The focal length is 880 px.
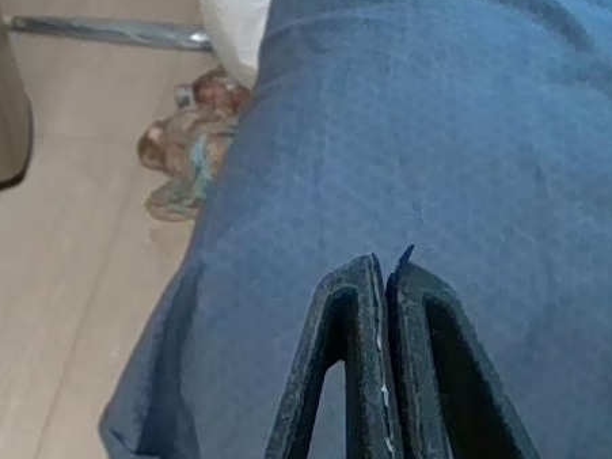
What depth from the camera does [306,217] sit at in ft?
1.276

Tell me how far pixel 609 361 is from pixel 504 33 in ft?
0.564

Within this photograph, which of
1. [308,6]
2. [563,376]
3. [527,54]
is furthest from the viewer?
[308,6]

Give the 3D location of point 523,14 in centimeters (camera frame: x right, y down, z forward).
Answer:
(10.9, -10.7, 45.1)

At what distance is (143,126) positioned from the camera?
136.0cm

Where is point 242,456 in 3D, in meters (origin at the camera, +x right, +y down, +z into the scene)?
(-0.030, 0.109, 0.413)

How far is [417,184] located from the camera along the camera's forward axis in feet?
1.279

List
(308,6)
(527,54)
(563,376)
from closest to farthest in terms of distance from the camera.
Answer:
(563,376)
(527,54)
(308,6)

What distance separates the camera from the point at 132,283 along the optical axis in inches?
45.91

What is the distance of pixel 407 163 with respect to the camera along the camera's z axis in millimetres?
395

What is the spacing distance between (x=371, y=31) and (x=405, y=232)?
124 mm

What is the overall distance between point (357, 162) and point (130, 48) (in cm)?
116.0

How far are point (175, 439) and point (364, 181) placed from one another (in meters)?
0.188

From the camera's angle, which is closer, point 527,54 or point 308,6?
point 527,54

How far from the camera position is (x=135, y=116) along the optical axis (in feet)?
4.517

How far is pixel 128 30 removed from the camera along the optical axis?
153.6 cm

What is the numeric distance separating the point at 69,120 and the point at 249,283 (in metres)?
1.062

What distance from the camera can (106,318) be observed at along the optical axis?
113.1 centimetres

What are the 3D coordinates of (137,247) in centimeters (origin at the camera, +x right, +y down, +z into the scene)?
(-22.8, 2.7, 120.4)

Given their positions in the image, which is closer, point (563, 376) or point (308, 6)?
point (563, 376)

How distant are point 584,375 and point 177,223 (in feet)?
3.024

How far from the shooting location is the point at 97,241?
1217 mm
